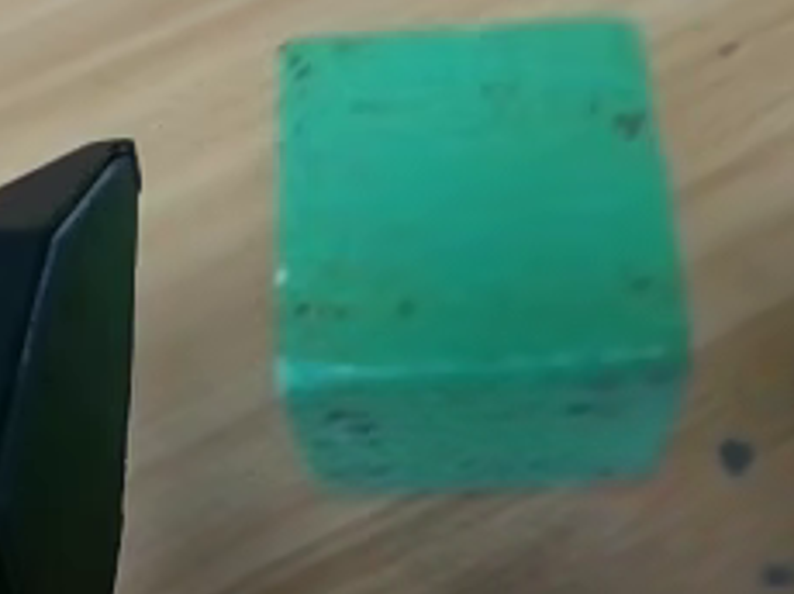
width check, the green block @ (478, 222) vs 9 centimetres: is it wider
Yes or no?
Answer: no
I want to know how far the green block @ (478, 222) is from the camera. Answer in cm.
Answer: 14
